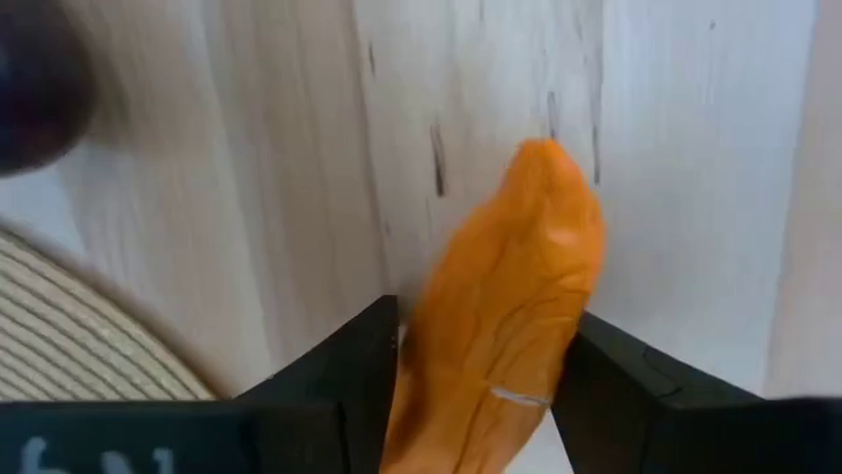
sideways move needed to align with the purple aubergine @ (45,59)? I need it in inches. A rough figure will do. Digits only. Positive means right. -3
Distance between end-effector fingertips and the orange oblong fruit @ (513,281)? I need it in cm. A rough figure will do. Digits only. 3
